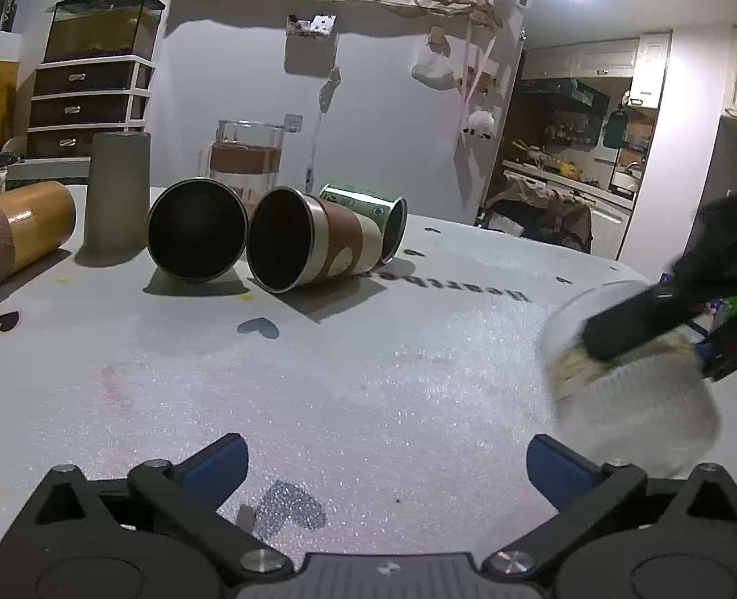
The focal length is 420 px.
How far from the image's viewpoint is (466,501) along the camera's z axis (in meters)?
0.166

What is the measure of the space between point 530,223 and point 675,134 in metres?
1.108

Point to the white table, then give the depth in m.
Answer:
(331, 379), 0.238 m

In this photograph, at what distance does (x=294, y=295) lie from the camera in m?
0.337

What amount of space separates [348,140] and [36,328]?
116.8cm

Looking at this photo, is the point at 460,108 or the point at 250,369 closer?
the point at 250,369

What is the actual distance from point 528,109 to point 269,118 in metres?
2.941

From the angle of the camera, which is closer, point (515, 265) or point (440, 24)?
point (515, 265)

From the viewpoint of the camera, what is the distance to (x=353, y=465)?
0.177 m

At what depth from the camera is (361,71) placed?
45.78 inches

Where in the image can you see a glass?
(243, 160)

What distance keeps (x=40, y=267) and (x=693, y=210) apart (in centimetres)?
216.8

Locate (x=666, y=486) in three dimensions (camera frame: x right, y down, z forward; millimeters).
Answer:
(70, 43, 74)

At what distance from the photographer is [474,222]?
1446 mm

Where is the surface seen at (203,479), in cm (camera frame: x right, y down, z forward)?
(-4.8, 5.0, 10.6)

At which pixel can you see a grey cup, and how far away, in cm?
(118, 188), 34.0 cm

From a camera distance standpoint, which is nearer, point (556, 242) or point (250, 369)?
point (250, 369)

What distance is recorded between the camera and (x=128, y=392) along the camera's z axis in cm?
18.8

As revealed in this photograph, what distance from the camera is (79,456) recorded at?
0.141 metres

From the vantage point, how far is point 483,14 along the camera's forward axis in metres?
1.082
